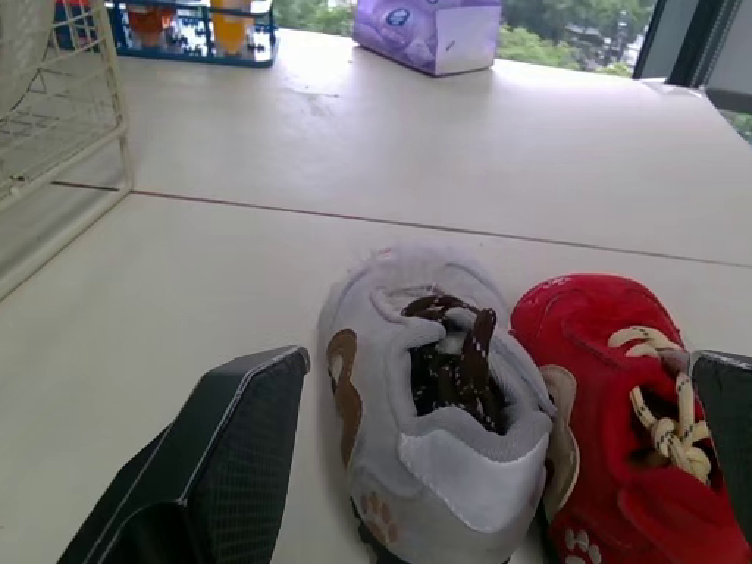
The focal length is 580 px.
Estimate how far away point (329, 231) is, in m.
0.293
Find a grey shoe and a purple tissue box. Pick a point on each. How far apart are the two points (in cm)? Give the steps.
Grey shoe: at (428, 411), depth ≈ 15.9 cm
Purple tissue box: at (428, 25), depth ≈ 50.2 cm
Offset in the image plane ≈ 30.3 cm
Depth offset = 50.2 - 15.9 = 34.3 cm
Distance = √(offset in the image plane² + depth offset²) = √(30.3² + 34.3²) = 45.8 cm
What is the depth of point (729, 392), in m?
0.089
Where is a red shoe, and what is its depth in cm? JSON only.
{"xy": [632, 470], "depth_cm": 15.0}
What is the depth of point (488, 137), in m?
0.427
